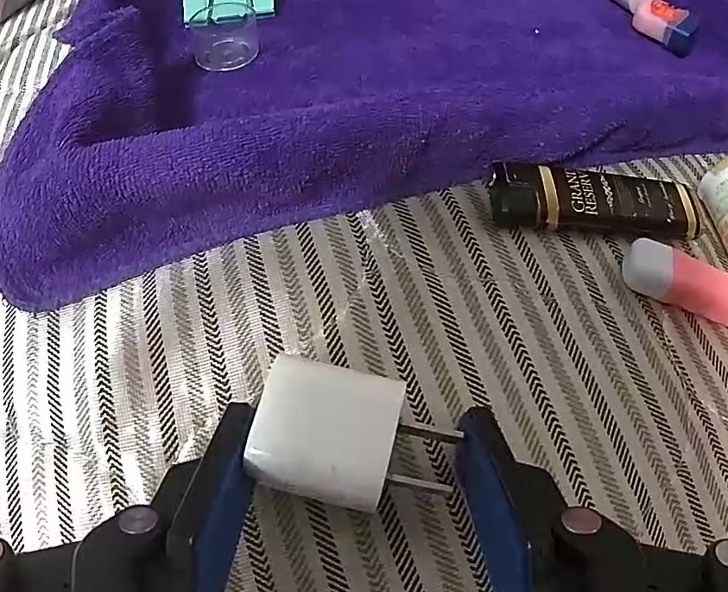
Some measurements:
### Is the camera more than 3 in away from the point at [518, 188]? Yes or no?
yes

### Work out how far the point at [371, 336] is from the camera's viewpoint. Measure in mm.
140 mm

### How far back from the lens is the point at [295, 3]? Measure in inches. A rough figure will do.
9 in

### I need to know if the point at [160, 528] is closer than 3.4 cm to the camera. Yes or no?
no

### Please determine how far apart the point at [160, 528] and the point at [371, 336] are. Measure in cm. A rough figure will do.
8 cm

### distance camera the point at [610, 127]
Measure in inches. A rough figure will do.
6 in

